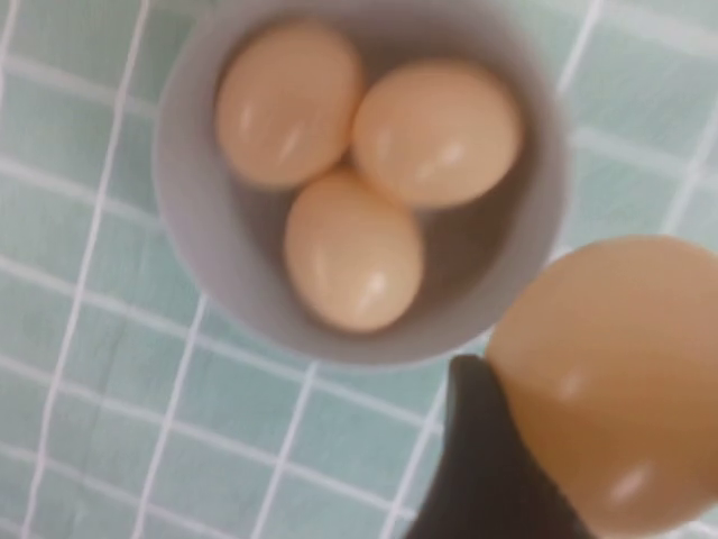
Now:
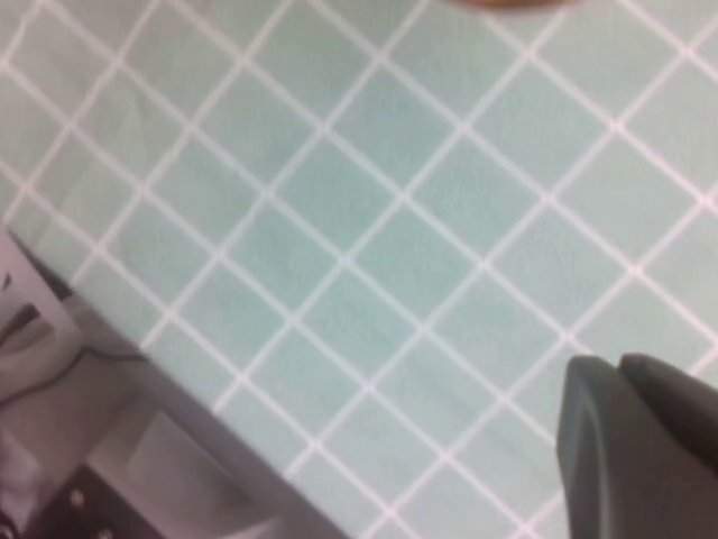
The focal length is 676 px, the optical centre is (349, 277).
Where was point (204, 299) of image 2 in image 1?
out of view
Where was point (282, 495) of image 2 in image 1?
out of view
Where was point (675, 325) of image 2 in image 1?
out of view
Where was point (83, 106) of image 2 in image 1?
[27, 512]
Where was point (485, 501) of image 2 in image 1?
out of view
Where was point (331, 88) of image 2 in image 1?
[269, 424]
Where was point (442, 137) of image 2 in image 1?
[406, 441]
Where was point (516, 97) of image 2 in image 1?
hidden
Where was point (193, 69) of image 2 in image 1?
[120, 446]
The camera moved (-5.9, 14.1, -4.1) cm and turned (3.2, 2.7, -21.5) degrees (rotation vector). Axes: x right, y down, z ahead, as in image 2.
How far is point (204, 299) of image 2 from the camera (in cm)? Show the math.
In image 1: out of view, so can't triangulate
Depth by eye ≈ 32.8 cm
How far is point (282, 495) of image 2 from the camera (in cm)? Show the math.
In image 1: out of view, so can't triangulate
Depth by eye ≈ 33.0 cm
